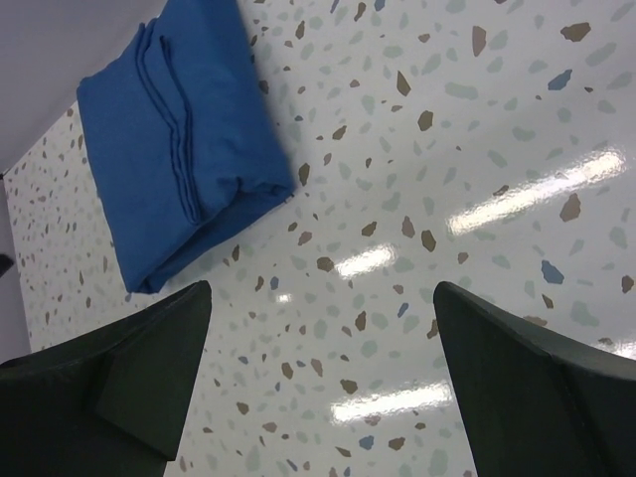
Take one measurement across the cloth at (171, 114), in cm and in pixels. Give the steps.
Actual size ≈ 29.8 cm
Edge pixels: (142, 24), (213, 245)
Size in the image = √((213 − 142)² + (245 − 24)²) = 232 px
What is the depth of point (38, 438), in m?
0.062
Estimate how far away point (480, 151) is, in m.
0.340
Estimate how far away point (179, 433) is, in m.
0.118
